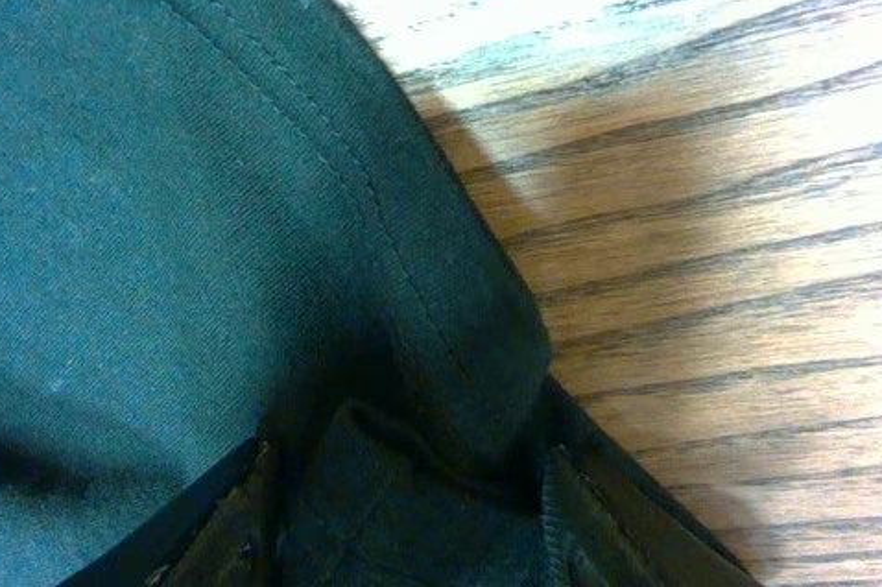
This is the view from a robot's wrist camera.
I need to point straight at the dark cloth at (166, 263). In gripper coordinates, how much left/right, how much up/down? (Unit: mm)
39 mm left, 30 mm up
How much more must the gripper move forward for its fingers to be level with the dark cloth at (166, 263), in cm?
1.4 cm
